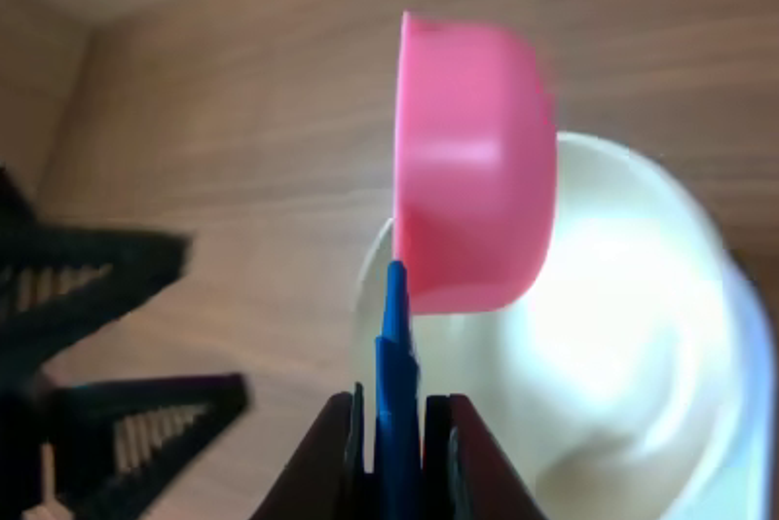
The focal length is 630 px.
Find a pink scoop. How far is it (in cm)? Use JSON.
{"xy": [474, 133], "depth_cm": 12.5}
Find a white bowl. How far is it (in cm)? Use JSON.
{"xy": [598, 371], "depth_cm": 28.9}
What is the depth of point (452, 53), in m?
0.131
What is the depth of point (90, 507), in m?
0.225
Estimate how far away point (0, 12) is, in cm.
78.2
